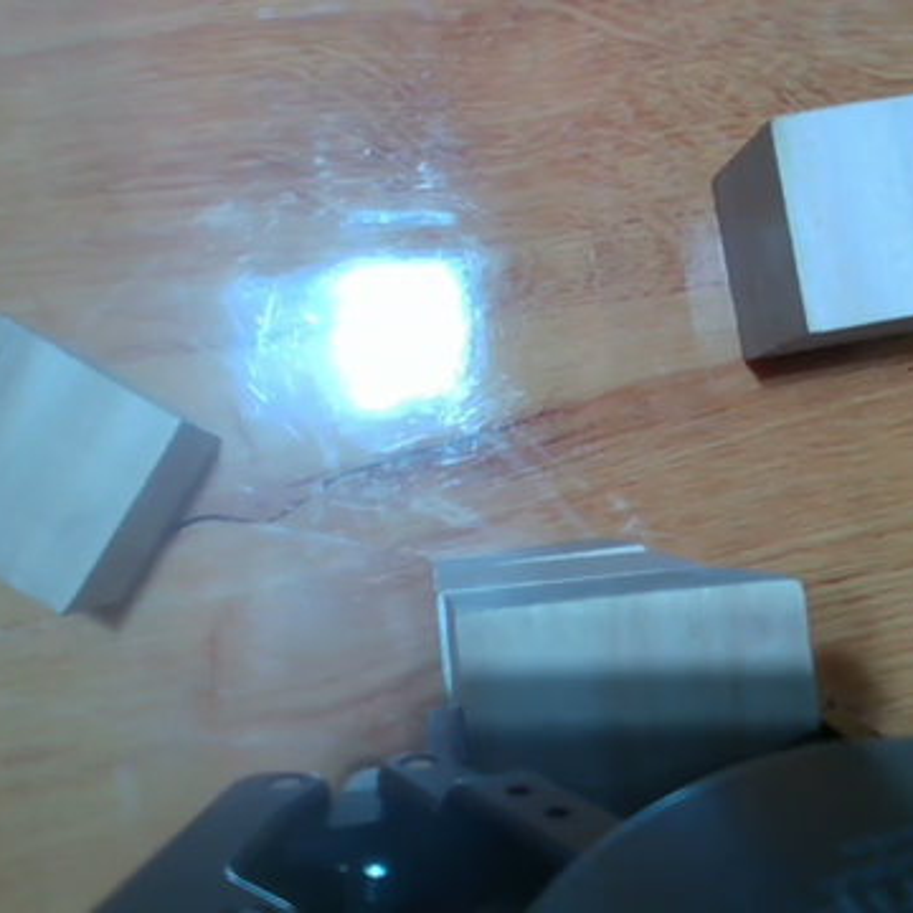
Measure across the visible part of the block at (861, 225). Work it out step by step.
Physical span ≈ 6.2 cm
Opposite edges: (839, 107), (881, 332)
Span in the image = √((881 − 839)² + (332 − 107)²) = 229 px
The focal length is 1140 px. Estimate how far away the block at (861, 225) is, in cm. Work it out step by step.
Depth = focal length × physical span / span in the image = 1140 × 6.2 / 229 = 30.9 cm
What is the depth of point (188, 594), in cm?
36.2
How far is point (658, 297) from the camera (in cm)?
37.0
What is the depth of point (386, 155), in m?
0.369
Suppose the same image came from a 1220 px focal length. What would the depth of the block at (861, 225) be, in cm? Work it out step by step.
Depth = focal length × physical span / span in the image = 1220 × 6.2 / 229 = 33.0 cm
